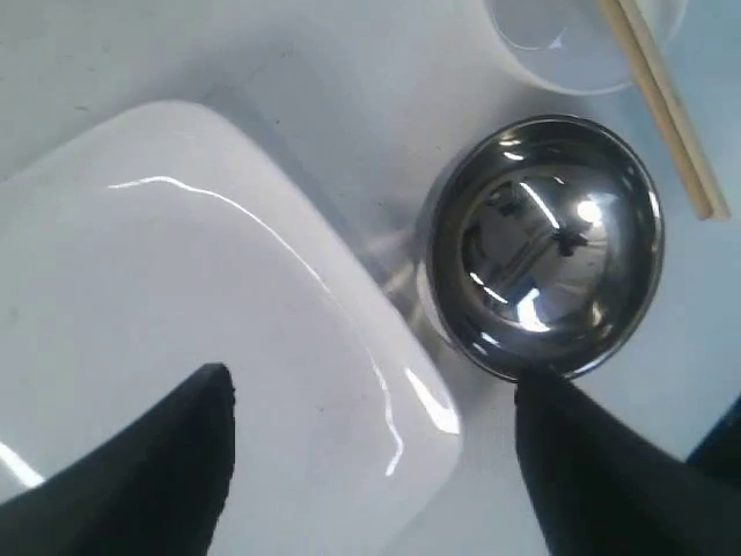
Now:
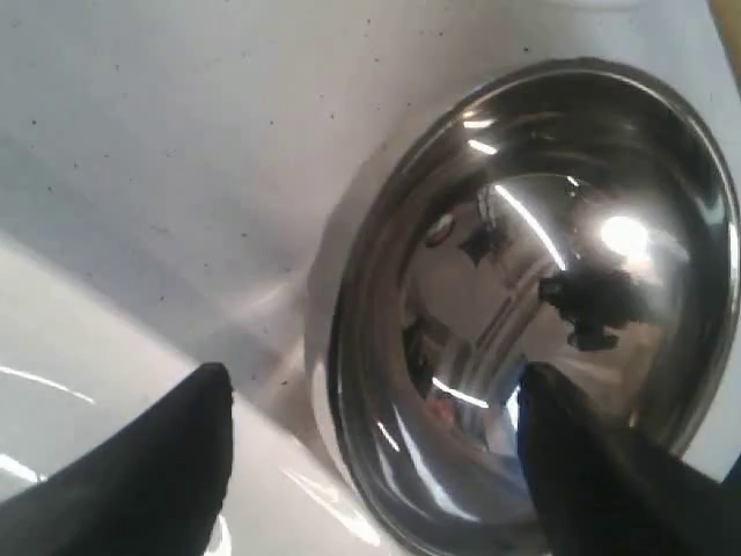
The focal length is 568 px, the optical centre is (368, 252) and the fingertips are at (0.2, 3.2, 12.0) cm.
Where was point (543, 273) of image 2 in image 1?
[546, 232]
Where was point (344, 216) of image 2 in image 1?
[433, 195]
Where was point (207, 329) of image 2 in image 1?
[360, 250]
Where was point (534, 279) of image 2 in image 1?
[542, 234]
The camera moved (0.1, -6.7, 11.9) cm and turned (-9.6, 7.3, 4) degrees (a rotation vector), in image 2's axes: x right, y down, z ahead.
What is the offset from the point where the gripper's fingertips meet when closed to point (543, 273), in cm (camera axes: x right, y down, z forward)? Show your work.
Match in image 1: (546, 232)
Lens distortion: small
Corrected for the turn = (546, 232) rotated by (9.6, -7.3, -4) degrees = (467, 127)
Shift in y = 127 - 273 = -146 px
Pixels from centre = 127 - 252 = -125 px
Depth = (focal length * move down - pixels from centre * move ahead) / shift = (568 * (-6.7) - (-125) * 11.9) / (-146) = (-3805.6 - (-1487.5)) / (-146) = -2318.1 / (-146) = 15.9 cm
Right of the camera = (x - centre x) * depth / focal length = (543 - 368) * 15.9 / 568 = 4.9 cm
Down from the camera = (y - centre y) * depth / focal length = (273 - 252) * 15.9 / 568 = 0.6 cm
From the fingertips = (right, down, depth) - fingertips = (4.9, 0.6, 15.9) - (0.2, 3.2, 12.0) = (4.7, -2.6, 3.9) cm
Between the fingers? no
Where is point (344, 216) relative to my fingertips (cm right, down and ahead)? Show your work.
Match in image 1: (433, 195)
Lens distortion: small
Corrected for the turn = (433, 195) rotated by (9.6, -7.3, -4) degrees = (354, 95)
Shift in y = 95 - 216 = -121 px
Pixels from centre = 95 - 252 = -157 px
Depth = (focal length * move down - pixels from centre * move ahead) / shift = (568 * (-6.7) - (-157) * 11.9) / (-121) = (-3805.6 - (-1868.3)) / (-121) = -1937.3 / (-121) = 16.0 cm
Right of the camera = (x - centre x) * depth / focal length = (344 - 368) * 16.0 / 568 = -0.7 cm
Down from the camera = (y - centre y) * depth / focal length = (216 - 252) * 16.0 / 568 = -1.0 cm
From the fingertips = (right, down, depth) - fingertips = (-0.7, -1.0, 16.0) - (0.2, 3.2, 12.0) = (-0.9, -4.2, 4.0) cm
Between the fingers? no
